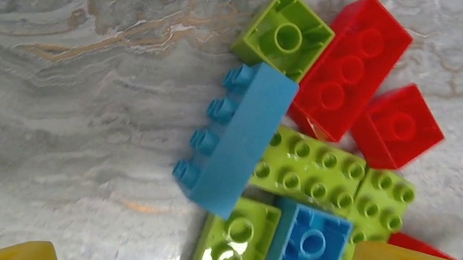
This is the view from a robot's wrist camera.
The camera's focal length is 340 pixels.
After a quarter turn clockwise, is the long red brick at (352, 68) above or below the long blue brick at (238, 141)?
below
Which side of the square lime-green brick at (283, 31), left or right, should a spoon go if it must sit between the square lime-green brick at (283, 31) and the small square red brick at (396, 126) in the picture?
right
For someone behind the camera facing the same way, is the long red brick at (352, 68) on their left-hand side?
no
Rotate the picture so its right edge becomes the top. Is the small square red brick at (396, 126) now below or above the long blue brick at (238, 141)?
above
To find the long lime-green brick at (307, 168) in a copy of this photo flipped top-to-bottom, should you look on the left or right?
right
